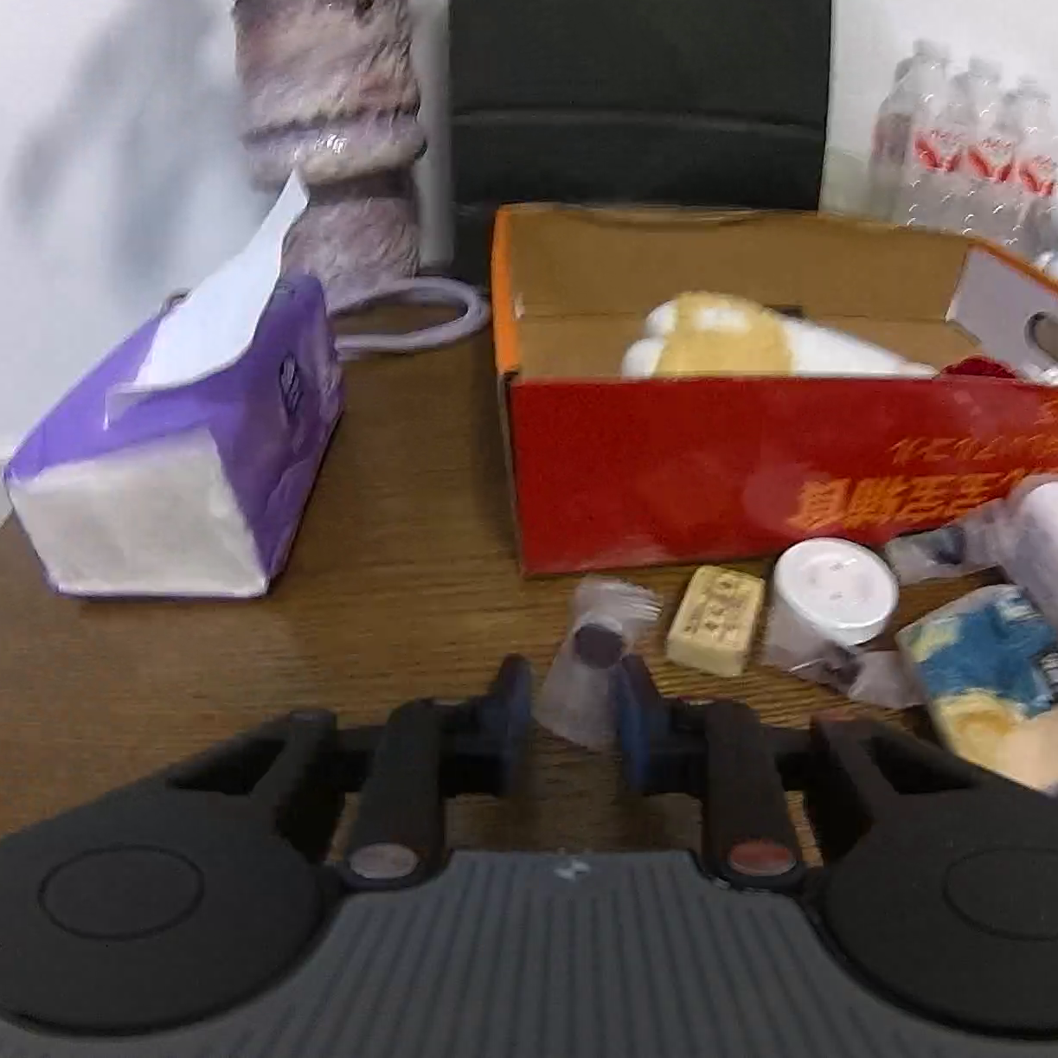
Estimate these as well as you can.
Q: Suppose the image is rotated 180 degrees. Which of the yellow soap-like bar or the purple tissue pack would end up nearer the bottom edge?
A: the purple tissue pack
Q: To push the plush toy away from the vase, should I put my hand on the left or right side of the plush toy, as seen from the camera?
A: left
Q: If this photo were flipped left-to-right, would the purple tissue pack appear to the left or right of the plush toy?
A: right
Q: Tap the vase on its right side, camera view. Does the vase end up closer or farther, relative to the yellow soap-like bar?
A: farther
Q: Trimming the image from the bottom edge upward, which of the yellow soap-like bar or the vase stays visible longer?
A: the vase
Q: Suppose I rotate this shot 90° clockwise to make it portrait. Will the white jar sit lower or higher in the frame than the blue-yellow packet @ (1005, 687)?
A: higher
